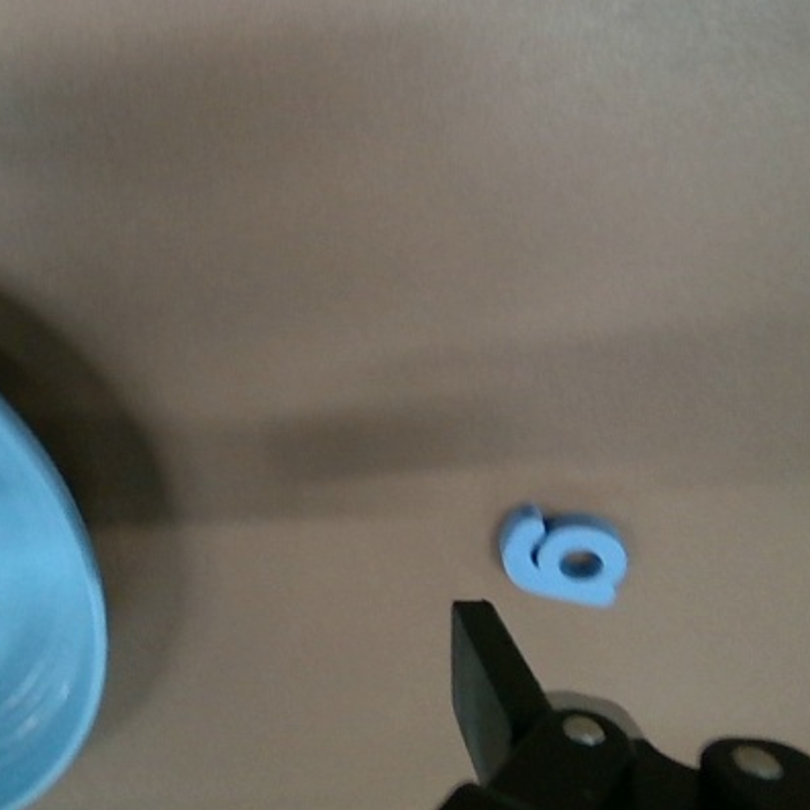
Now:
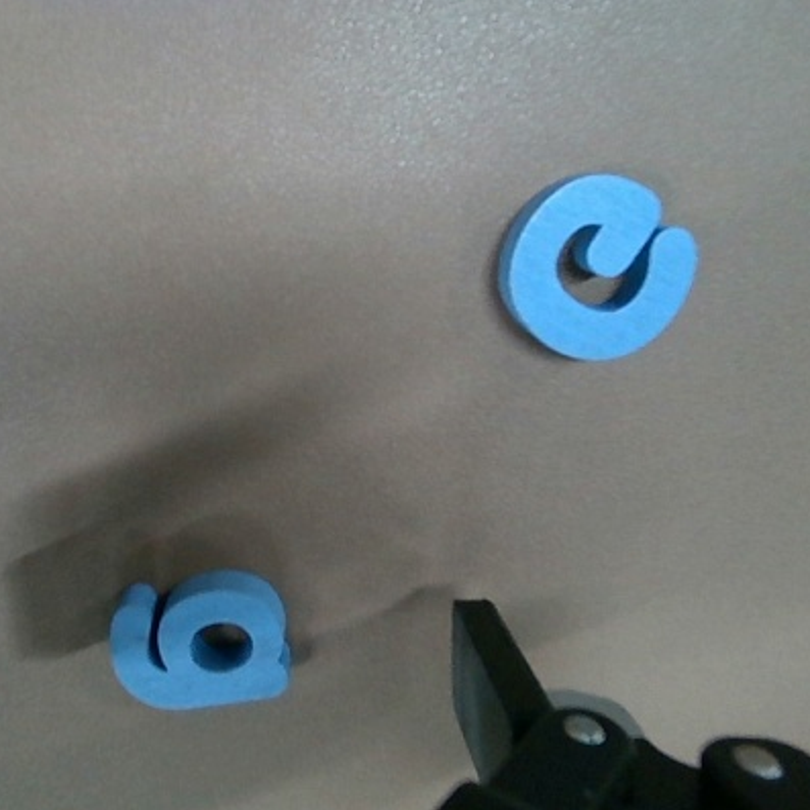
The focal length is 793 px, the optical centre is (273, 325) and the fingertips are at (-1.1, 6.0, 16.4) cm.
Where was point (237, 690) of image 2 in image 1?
[578, 594]
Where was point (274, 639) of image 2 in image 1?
[613, 568]
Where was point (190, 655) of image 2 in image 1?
[558, 566]
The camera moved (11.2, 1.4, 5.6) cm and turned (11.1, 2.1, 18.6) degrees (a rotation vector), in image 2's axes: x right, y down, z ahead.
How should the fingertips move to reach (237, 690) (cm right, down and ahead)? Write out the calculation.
Match in image 1: (578, 594)
Lens distortion: small
With the camera's turn undone = (578, 594) rotated by (-11.1, -2.1, -18.6) degrees = (666, 652)
Shift in x = 666 − 237 = 429 px
Pixels from centre = 666 − 273 = 393 px
Depth = (focal length × move right − pixels from centre × move ahead) / shift = (793 × 11.2 − 393 × 5.6) / 429 = (8881.6 − 2200.8) / 429 = 6680.8 / 429 = 15.6 cm
Right of the camera = (x − centre x) × depth / focal length = (237 − 273) × 15.6 / 793 = -0.7 cm
Down from the camera = (y − centre y) × depth / focal length = (690 − 325) × 15.6 / 793 = 7.2 cm
From the fingertips = (right, down, depth) − fingertips = (-0.7, 7.2, 15.6) − (-1.1, 6.0, 16.4) = (0.4, 1.2, -0.8) cm
Would the fingertips close on that exact spot? maybe
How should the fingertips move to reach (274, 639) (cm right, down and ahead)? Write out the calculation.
Match in image 1: (613, 568)
Lens distortion: small
With the camera's turn undone = (613, 568) rotated by (-11.1, -2.1, -18.6) degrees = (689, 612)
Shift in x = 689 − 274 = 415 px
Pixels from centre = 689 − 273 = 416 px
Depth = (focal length × move right − pixels from centre × move ahead) / shift = (793 × 11.2 − 416 × 5.6) / 415 = (8881.6 − 2329.6) / 415 = 6552 / 415 = 15.8 cm
Right of the camera = (x − centre x) × depth / focal length = (274 − 273) × 15.8 / 793 = 0.0 cm
Down from the camera = (y − centre y) × depth / focal length = (639 − 325) × 15.8 / 793 = 6.3 cm
From the fingertips = (right, down, depth) − fingertips = (0.0, 6.3, 15.8) − (-1.1, 6.0, 16.4) = (1.1, 0.3, -0.6) cm
Would the fingertips close on that exact spot? yes
